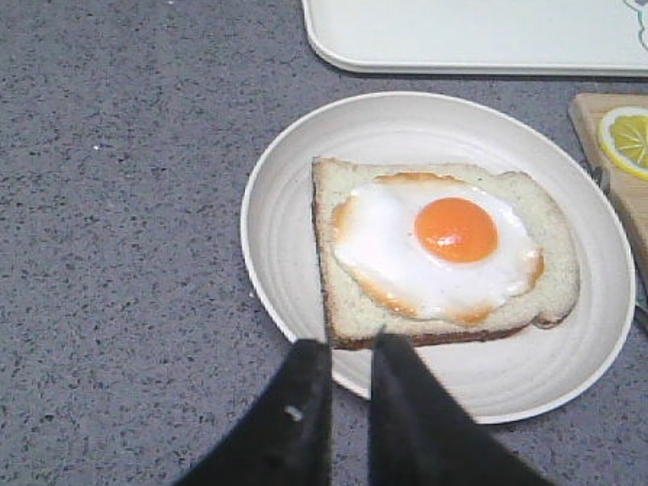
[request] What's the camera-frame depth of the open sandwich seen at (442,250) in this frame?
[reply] ~13.5 inches
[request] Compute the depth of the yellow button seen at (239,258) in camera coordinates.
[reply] This photo doesn't show any yellow button.
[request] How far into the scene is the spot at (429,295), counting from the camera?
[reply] ~13.0 inches
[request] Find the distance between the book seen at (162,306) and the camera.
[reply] I can't tell, because I don't see any book.
